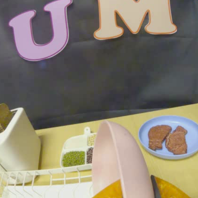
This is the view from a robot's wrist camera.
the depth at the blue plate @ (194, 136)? 36.8 cm
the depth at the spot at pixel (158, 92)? 62.3 cm
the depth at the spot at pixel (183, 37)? 52.8 cm
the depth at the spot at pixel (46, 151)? 44.9 cm
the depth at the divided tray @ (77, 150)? 41.3 cm
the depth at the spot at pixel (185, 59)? 55.7 cm
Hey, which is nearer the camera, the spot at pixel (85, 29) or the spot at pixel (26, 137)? the spot at pixel (26, 137)
